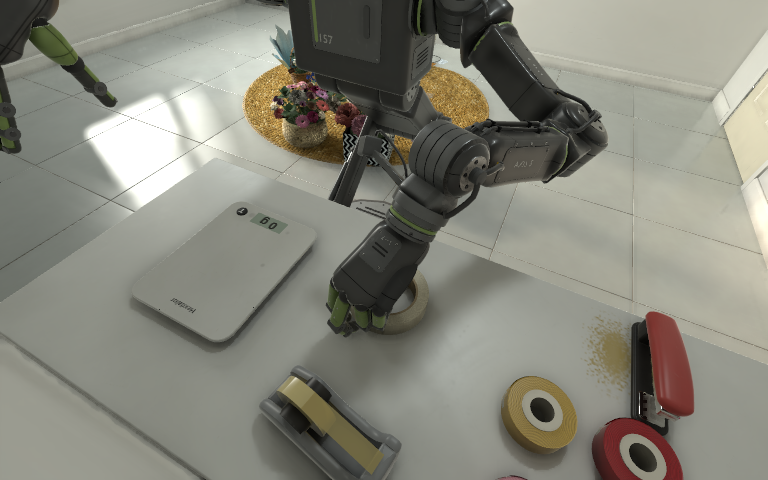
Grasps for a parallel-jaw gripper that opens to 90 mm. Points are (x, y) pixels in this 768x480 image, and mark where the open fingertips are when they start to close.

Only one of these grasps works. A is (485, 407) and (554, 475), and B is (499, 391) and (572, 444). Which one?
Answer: B

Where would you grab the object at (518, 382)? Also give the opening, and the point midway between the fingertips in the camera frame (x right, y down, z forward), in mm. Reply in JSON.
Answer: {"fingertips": [[505, 382], [568, 454]], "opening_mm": 90, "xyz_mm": [171, 199, 401]}

